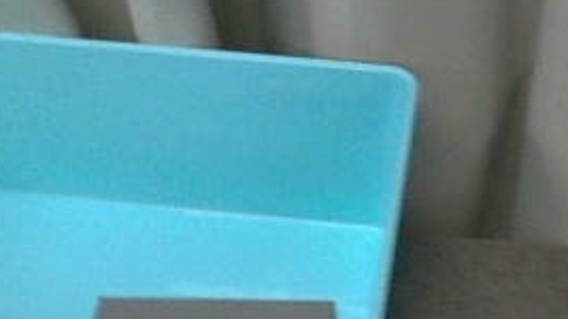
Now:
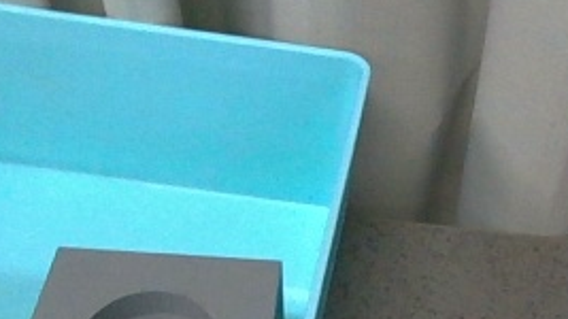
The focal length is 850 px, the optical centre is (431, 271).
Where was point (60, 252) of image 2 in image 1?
[102, 302]
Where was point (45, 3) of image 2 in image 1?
[75, 29]
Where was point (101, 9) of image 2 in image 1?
[131, 31]
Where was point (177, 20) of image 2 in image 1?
[212, 39]
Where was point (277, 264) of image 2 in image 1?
[329, 305]
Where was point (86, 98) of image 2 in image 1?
[122, 126]
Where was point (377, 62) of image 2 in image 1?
[424, 74]
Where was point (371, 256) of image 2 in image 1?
[425, 277]
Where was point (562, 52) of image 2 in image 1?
out of view
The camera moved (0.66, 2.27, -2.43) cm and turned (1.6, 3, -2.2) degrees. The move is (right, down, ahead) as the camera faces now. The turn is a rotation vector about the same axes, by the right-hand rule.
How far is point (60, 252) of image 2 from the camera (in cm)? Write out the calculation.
In image 1: (102, 302)
Lens distortion: small
With the camera's turn undone = (102, 302) rotated by (-1.6, -3, 2.2) degrees = (48, 313)
Parallax in y = 313 - 252 = 61 px
Pixels from centre = 313 - 271 = 42 px
Depth = (focal length · move down - pixels from centre · move ahead) / parallax = (850 · 2.27 - 42 · (-2.43)) / 61 = (1929.5 - (-102.06)) / 61 = 2031.56 / 61 = 33.3 cm
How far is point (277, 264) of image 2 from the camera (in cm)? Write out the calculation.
In image 1: (329, 305)
Lens distortion: small
With the camera's turn undone = (329, 305) rotated by (-1.6, -3, 2.2) degrees = (282, 324)
Parallax in y = 324 - 264 = 60 px
Pixels from centre = 324 - 271 = 53 px
Depth = (focal length · move down - pixels from centre · move ahead) / parallax = (850 · 2.27 - 53 · (-2.43)) / 60 = (1929.5 - (-128.79)) / 60 = 2058.29 / 60 = 34.3 cm
